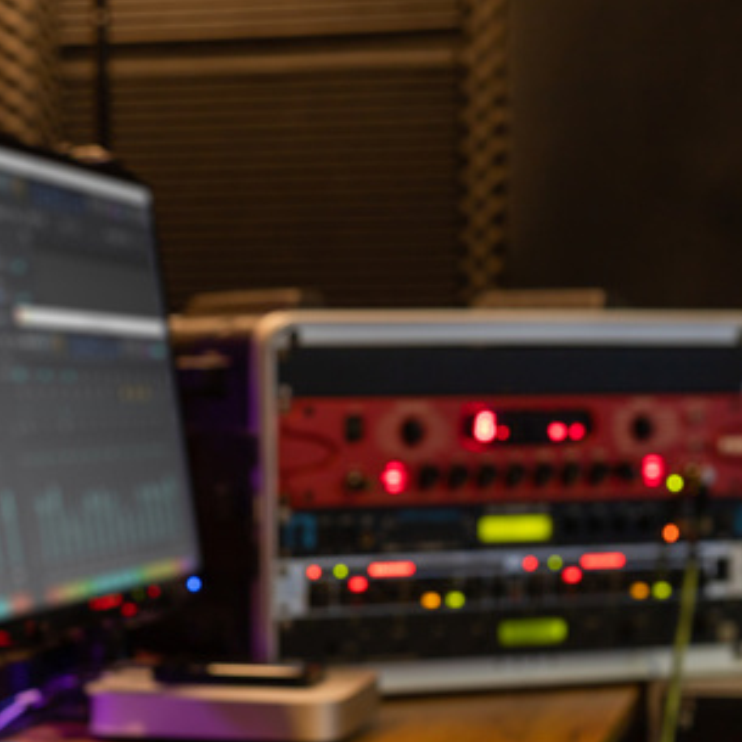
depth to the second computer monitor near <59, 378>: 1.63 m.
